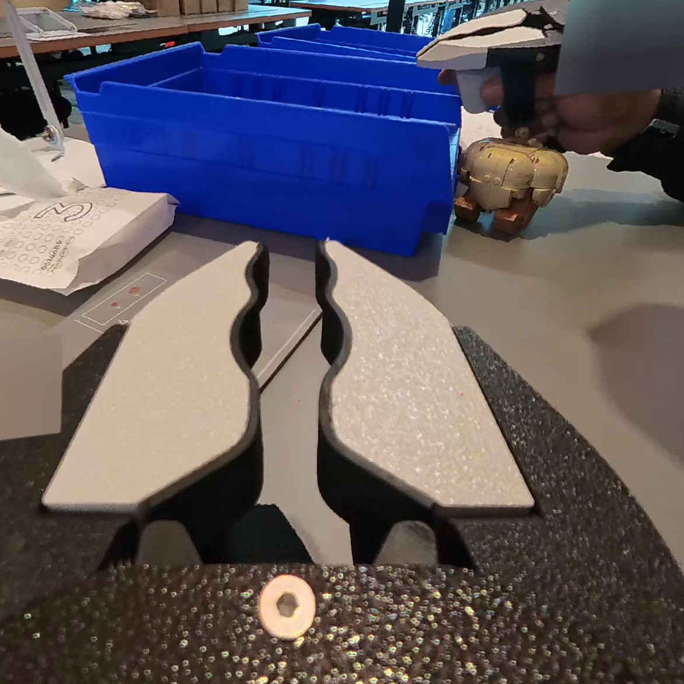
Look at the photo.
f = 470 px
Tell me if the point at x=257, y=140 is farther away than the point at x=109, y=164. Answer: No
Of the two, the point at x=12, y=176 and the point at x=412, y=326, which is closest to the camera? Answer: The point at x=412, y=326
How much distance separates the camera from the point at x=262, y=313? Answer: 28.2cm
In this picture, how far from the camera is the point at x=393, y=585? Answer: 5.5cm
Is the separation between the point at x=470, y=276 and the camera under 61cm? Answer: Yes
The point at x=393, y=585 and the point at x=12, y=176: distance? Answer: 40.5cm
